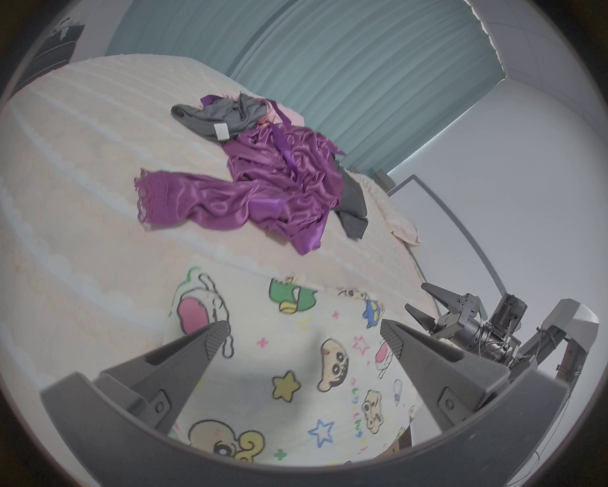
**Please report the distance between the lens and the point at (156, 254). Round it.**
As far as I can tell, the point at (156, 254) is 10 cm from the camera.

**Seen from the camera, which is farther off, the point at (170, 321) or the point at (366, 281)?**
Of the two, the point at (170, 321) and the point at (366, 281), the farther is the point at (366, 281).

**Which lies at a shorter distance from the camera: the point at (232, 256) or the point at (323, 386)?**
From the camera's viewpoint, the closer of the point at (232, 256) and the point at (323, 386) is the point at (323, 386).

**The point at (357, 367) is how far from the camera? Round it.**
Along the camera's viewing axis, the point at (357, 367) is 13 cm out.

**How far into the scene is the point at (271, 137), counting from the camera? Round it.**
In this image, the depth of the point at (271, 137) is roughly 27 cm.

